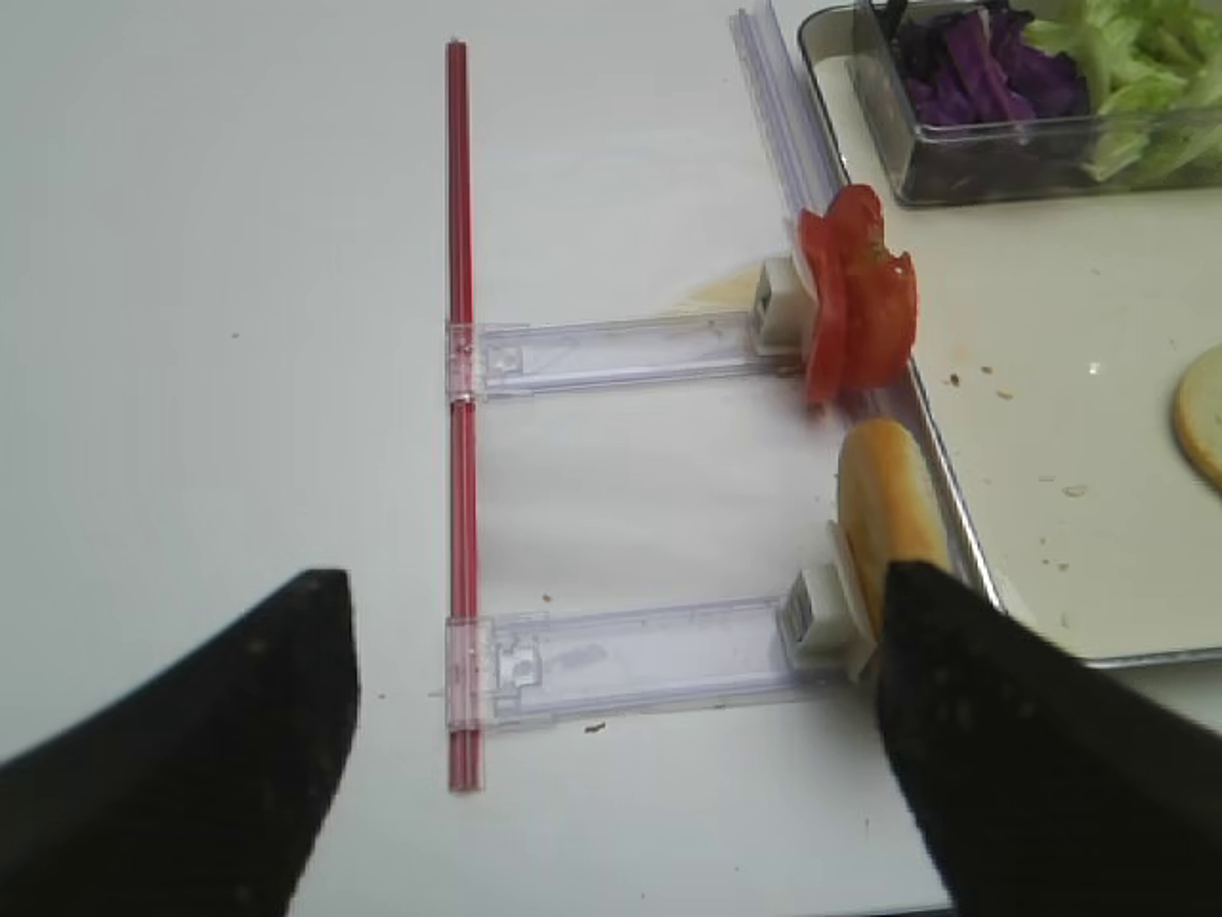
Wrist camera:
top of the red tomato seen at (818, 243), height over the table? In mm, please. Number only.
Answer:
55
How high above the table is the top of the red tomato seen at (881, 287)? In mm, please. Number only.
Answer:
60
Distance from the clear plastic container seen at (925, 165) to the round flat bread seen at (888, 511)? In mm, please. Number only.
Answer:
234
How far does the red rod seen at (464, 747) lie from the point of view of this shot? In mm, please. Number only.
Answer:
319
